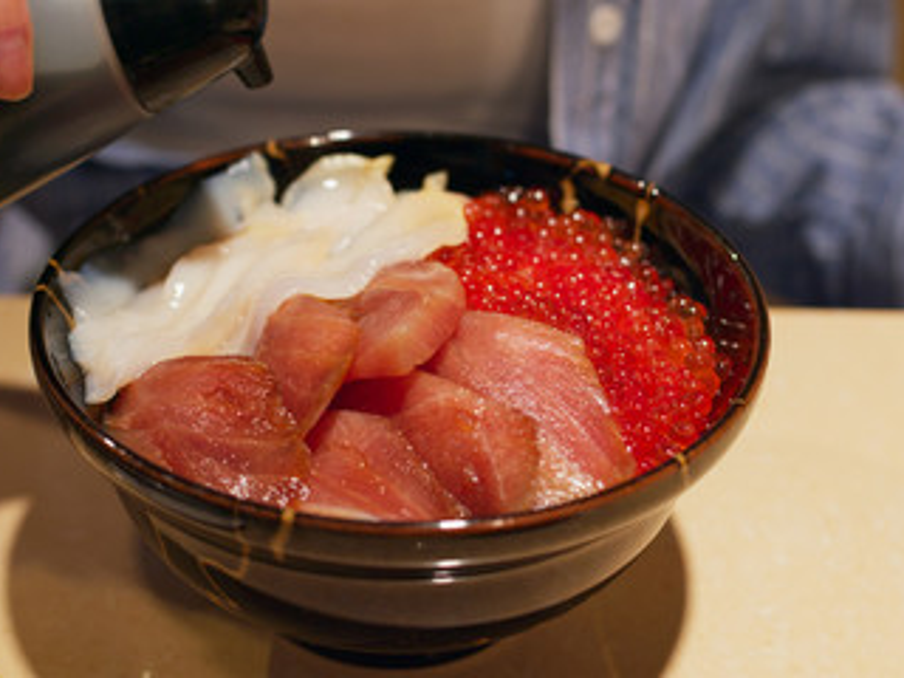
Please work out how wide the sashimi rice bowl @ 399,377 is. Give it in millimeters. Leave out the unit.
170

Estimate the black bowl @ 411,557's real width, not how big it looks in the image. Give it in millimeters. Leave out the unit.
142

Need the white squid sashimi @ 258,264's length. Give it in millimeters. Leave out the unit.
106

Can you measure the bowl rim @ 459,526 to the raw tuna slice @ 216,427 in millimeters? Leave out the unit.
71

What is the direct line distance between the black bowl @ 411,557 and the white squid sashimi @ 258,264 in millimeters? Leave out the unit.
123

